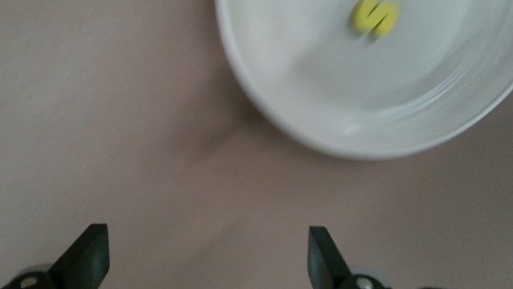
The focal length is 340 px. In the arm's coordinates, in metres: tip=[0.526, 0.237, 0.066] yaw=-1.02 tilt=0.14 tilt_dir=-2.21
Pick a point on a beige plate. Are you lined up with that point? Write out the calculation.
Beige plate: pixel (267, 85)
Where the gripper would land: (211, 171)
Error right in the image ≈ 0.035 m
Error up in the image ≈ 0.062 m
Image right, in the arm's axes = (cos(yaw), sin(yaw)) = (cos(-1.02), sin(-1.02)) = (0.523, -0.852)
Image up, in the arm's axes = (-sin(yaw), cos(yaw)) = (0.852, 0.523)
Move = error right * image right + error up * image up = 0.035 * (0.523, -0.852) + 0.062 * (0.852, 0.523) = (0.071, 0.003) m
New position = tip + move = (0.526, 0.237) + (0.071, 0.003) = (0.597, 0.240) m
Distance to move = sqrt(0.071^2 + 0.003^2) = 0.071 m
Lined up (within 0.02 m)? 0.071 >= 0.02, so no
